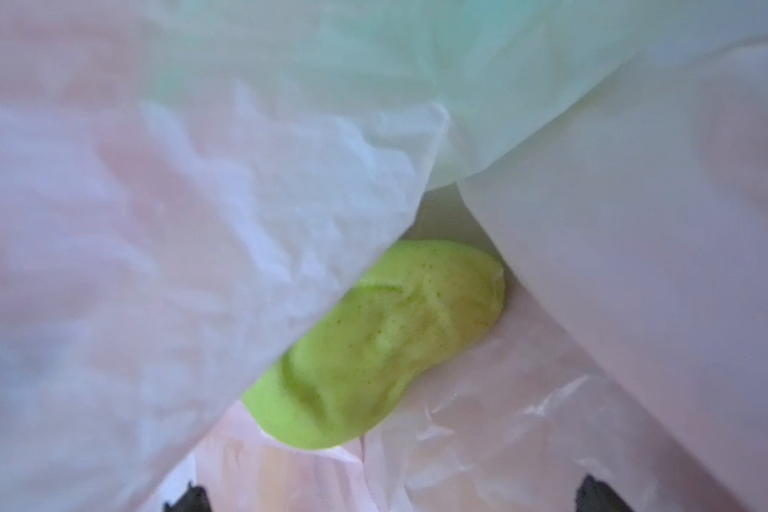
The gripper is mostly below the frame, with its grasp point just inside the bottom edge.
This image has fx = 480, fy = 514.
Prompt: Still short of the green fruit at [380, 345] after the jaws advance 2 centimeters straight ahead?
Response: yes

